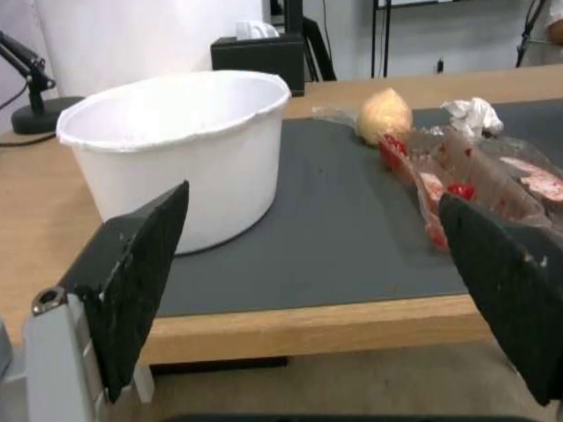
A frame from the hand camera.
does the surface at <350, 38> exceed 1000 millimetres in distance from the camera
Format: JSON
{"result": true}
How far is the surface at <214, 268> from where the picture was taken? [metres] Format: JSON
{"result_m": 0.291}
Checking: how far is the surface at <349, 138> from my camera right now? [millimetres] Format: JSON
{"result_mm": 489}
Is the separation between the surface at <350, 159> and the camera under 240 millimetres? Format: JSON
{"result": false}
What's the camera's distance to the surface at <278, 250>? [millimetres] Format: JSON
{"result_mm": 304}
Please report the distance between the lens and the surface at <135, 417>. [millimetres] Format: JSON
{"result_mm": 1103}
